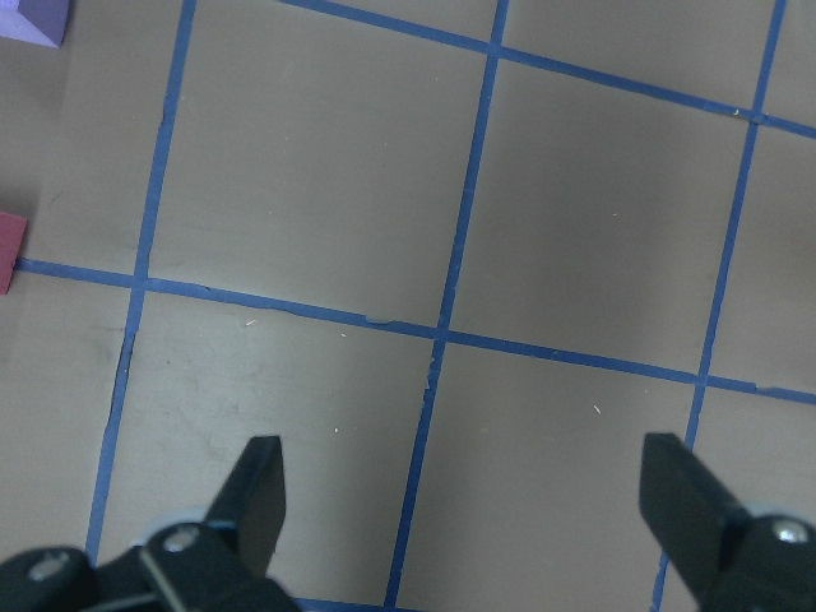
Seen from the wrist camera, the purple block seen at (35, 22) sits off the gripper axis vertically, at 17.7 cm up.
Measured left/right from the fingertips, the purple block seen at (35, 22) sits 28.1 cm to the left.
In the plane perpendicular to the gripper's axis, the tool must move to align with the pinkish-red block seen at (13, 226) by 30.8 cm to the left and 3.8 cm up.
The gripper's remaining advance to be level with the pinkish-red block seen at (13, 226) is 27.3 cm.
In the pointing direction, the distance still to close between the jaws and the purple block seen at (35, 22) is 28.4 cm.
